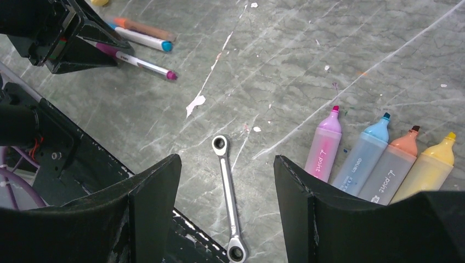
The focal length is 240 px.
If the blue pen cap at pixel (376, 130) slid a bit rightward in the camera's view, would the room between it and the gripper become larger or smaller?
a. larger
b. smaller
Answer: a
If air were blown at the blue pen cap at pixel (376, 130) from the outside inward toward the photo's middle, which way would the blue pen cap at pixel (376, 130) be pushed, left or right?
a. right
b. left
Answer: b
